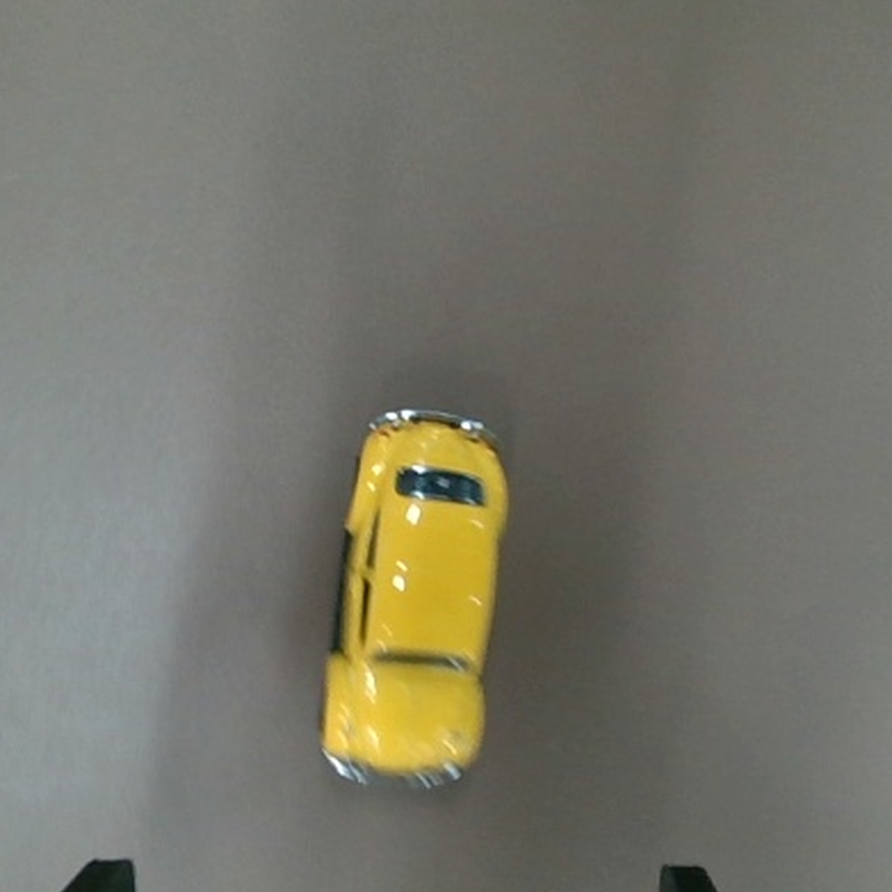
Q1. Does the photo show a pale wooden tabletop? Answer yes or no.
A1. no

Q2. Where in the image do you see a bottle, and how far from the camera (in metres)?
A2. bottle not found

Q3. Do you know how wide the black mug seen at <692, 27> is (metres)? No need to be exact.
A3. not visible

